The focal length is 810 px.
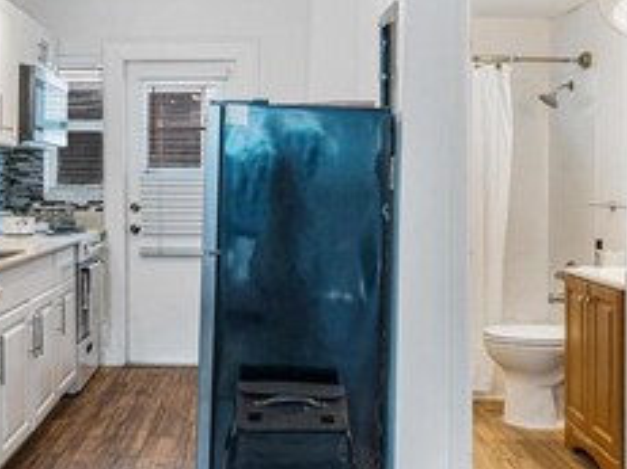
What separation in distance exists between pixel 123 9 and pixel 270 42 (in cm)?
100

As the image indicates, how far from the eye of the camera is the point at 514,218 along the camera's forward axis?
4.93 metres

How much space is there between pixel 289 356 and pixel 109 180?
2.67 m

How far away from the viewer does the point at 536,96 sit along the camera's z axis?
4920 mm

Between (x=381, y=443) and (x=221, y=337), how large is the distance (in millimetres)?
692

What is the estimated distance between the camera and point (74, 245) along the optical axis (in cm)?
422

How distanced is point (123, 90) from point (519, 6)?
98.4 inches

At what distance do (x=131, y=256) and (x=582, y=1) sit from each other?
311 cm

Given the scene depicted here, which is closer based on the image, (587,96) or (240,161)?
(240,161)

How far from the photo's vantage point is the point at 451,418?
3.02 meters

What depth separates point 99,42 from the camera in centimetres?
524

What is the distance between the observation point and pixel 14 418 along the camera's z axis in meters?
3.23

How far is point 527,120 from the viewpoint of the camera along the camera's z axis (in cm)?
494

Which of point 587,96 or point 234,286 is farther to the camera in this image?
point 587,96

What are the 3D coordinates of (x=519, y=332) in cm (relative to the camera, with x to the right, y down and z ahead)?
(101, 48, 425)

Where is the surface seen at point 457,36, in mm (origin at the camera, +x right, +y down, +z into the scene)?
(497, -711, 2953)

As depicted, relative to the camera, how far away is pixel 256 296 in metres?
3.01

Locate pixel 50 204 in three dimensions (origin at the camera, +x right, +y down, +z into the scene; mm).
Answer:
(-1764, -202, 5226)

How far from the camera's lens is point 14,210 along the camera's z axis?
506 centimetres

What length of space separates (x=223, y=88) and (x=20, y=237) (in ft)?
5.77
